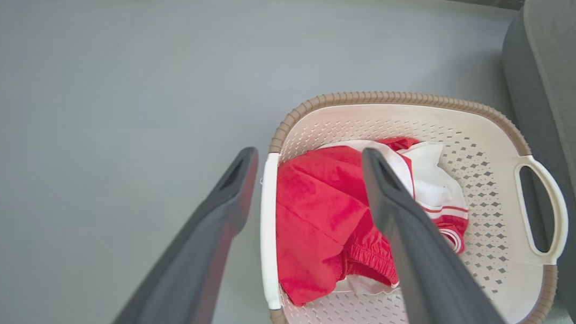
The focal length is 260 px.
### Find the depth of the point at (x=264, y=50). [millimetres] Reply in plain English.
From the lens, the point at (x=264, y=50) is about 384 mm away.

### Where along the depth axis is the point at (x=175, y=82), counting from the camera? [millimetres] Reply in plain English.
The range from the camera to the point at (x=175, y=82) is 354 mm.

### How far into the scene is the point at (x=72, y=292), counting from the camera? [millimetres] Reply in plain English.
The point at (x=72, y=292) has a depth from the camera of 301 mm.

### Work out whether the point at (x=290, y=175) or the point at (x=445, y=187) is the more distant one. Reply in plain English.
Comparing the point at (x=290, y=175) with the point at (x=445, y=187), the object at greater depth is the point at (x=445, y=187).

